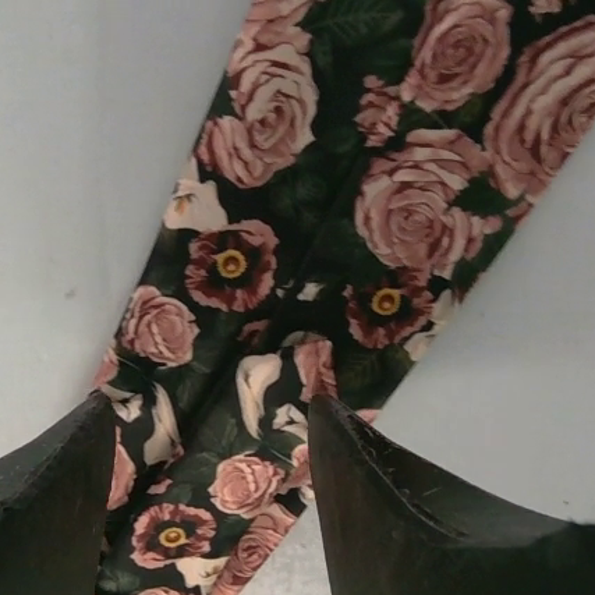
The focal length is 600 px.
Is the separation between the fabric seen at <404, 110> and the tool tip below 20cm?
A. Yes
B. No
A
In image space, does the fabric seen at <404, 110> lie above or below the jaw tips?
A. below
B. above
B
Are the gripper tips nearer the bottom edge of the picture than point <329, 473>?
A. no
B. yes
A
